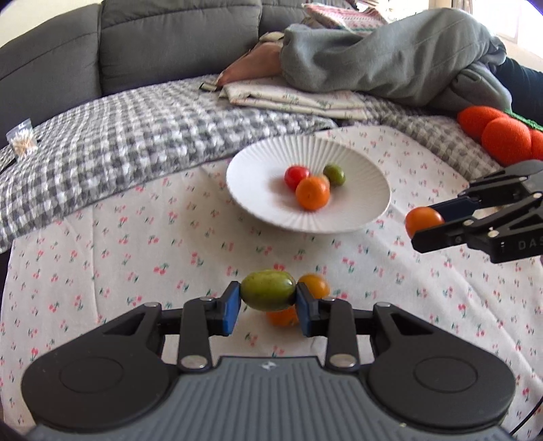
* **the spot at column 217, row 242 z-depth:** 0.290 meters
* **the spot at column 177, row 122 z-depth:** 0.405 meters
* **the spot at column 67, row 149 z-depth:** 0.333 meters
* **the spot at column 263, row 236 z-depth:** 0.298 meters
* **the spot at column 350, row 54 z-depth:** 0.469 meters
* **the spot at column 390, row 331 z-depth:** 0.072 meters
